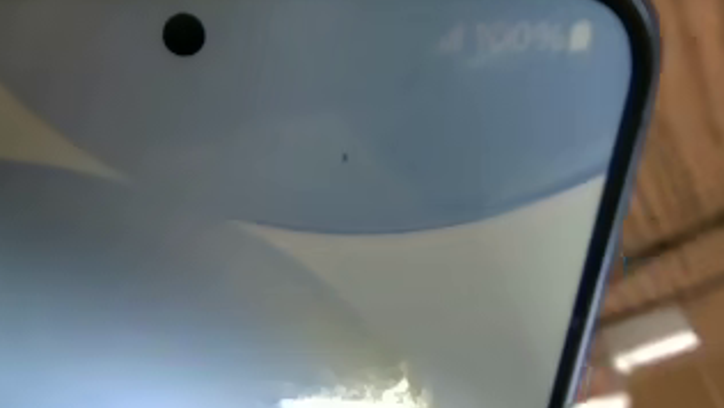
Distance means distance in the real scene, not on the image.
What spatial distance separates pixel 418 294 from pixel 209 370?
0.072ft

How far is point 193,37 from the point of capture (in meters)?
0.060

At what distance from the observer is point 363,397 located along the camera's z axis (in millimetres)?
77

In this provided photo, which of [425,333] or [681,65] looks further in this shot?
[681,65]

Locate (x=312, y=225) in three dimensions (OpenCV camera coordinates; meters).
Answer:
(-0.005, 0.002, 0.068)

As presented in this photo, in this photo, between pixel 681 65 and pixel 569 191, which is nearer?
pixel 569 191

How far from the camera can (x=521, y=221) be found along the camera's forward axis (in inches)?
2.78

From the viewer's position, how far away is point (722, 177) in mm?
344

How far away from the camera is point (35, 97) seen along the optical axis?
0.060 metres

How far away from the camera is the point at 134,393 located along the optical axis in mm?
73

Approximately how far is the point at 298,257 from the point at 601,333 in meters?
0.528

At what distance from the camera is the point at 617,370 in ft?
1.809

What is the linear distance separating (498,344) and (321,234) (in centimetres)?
2.2

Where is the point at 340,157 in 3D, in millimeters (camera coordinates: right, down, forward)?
(-2, -4, 66)

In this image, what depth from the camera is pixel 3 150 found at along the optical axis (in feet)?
0.200

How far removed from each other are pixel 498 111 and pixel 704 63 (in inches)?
7.89

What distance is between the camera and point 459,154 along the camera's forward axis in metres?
0.067

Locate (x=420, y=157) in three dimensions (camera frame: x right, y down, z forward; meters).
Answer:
(0.005, -0.004, 0.067)

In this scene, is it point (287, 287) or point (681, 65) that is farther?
point (681, 65)

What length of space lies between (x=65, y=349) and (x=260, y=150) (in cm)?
2.8
